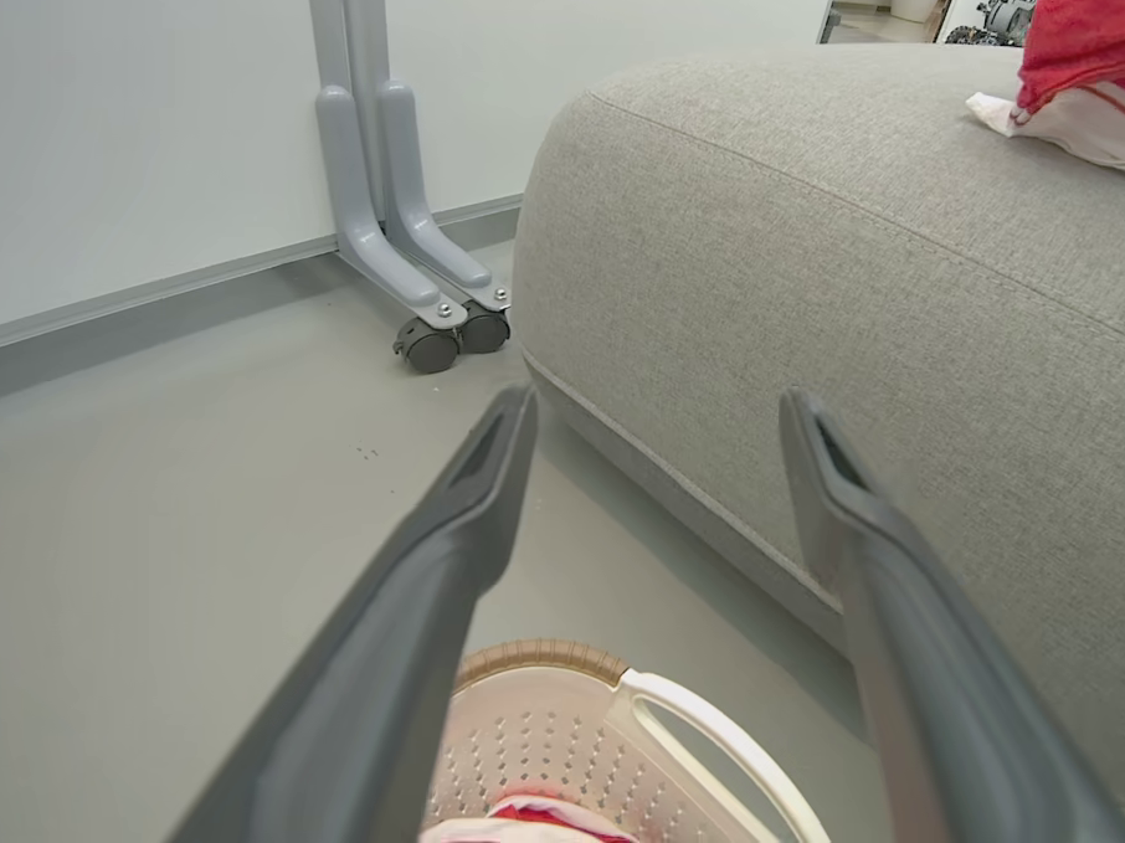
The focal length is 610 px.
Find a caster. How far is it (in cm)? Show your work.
Location: (426, 344)
Edge pixels: (397, 335), (454, 360)
Size in the image = √((454 − 397)² + (360 − 335)²) = 62 px
Physical size ≈ 6.1 cm
Distance = focal length × physical size ÷ size in the image = 610 × 6.1 ÷ 62 = 60.0 cm
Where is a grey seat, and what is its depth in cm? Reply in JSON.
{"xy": [1111, 354], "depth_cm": 25.1}
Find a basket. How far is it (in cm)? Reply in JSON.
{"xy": [554, 733], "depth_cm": 30.5}
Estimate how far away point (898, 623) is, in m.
0.068
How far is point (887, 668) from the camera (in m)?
0.067
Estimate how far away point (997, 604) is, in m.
0.291
